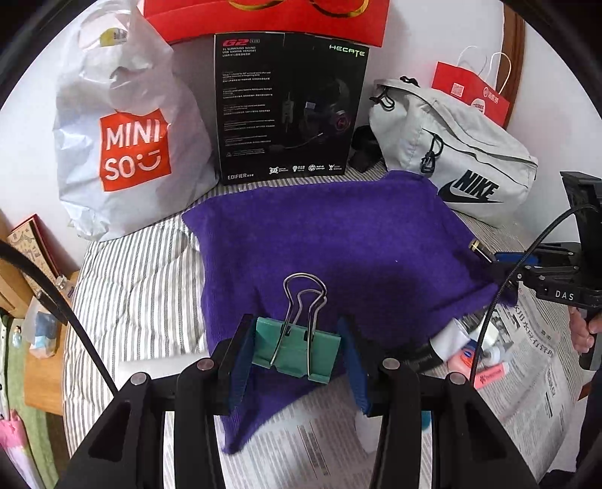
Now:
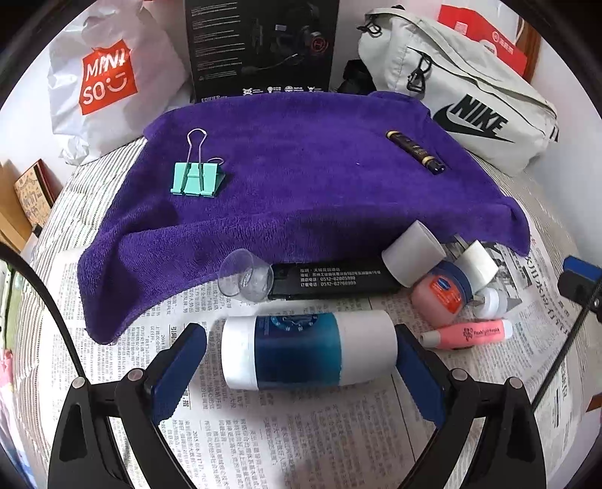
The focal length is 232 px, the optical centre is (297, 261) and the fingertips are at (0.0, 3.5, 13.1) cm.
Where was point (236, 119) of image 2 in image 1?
[283, 213]
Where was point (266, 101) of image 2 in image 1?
[308, 193]
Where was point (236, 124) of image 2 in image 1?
[283, 218]
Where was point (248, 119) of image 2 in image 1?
[293, 212]
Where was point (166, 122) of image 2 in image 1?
[215, 215]
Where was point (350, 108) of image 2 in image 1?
[376, 195]
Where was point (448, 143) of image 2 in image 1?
[454, 221]
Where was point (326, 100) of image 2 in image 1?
[356, 190]
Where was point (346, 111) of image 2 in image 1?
[373, 199]
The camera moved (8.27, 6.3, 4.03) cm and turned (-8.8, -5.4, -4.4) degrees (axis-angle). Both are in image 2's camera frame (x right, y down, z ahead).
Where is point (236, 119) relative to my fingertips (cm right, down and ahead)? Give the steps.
Match in image 1: (283, 213)
Lens distortion: too large to triangulate
Estimated depth ≈ 22.3 cm
Right of the camera ≈ -7.0 cm
Down from the camera ≈ -16.4 cm
From the fingertips = (right, down, depth) − fingertips = (-7.0, -16.4, 22.3) − (0.0, 3.5, 13.1) = (-7.0, -19.9, 9.2) cm
Between the fingers? no
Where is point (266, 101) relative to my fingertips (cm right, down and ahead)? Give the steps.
Match in image 1: (308, 193)
Lens distortion: too large to triangulate
Estimated depth ≈ 22.1 cm
Right of the camera ≈ -3.6 cm
Down from the camera ≈ -18.6 cm
From the fingertips = (right, down, depth) − fingertips = (-3.6, -18.6, 22.1) − (0.0, 3.5, 13.1) = (-3.6, -22.1, 9.0) cm
Between the fingers? no
